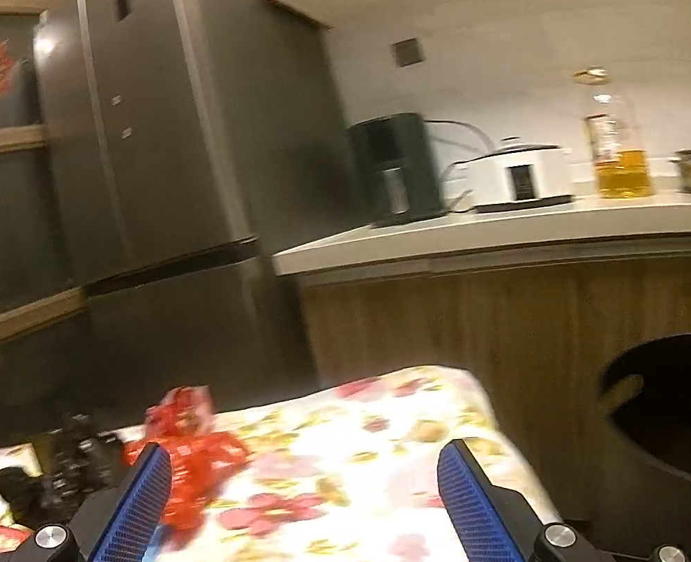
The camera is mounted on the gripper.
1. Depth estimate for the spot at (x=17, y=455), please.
It's about 45.2 centimeters away.
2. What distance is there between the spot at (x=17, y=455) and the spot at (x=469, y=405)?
Roughly 62.0 centimeters in a straight line.
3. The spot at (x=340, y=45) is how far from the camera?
Approximately 135.5 centimeters.
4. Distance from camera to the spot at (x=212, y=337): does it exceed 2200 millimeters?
no
